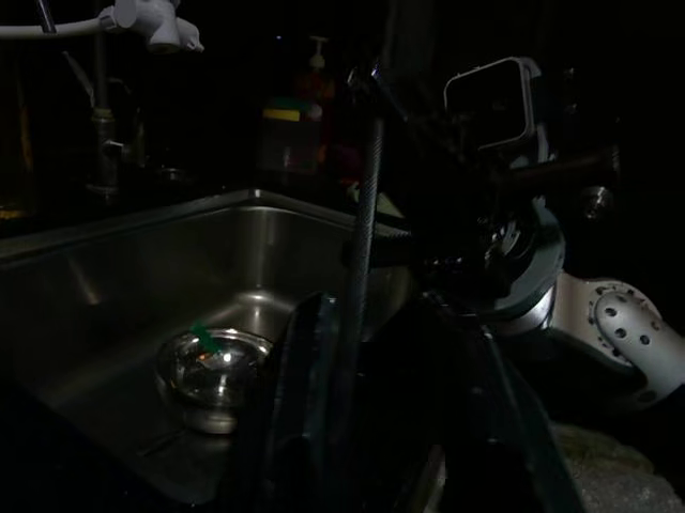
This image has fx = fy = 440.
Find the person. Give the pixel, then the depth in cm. person not visible
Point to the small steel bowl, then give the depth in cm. 212,368, 55.2 centimetres
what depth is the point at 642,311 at 23.0 centimetres
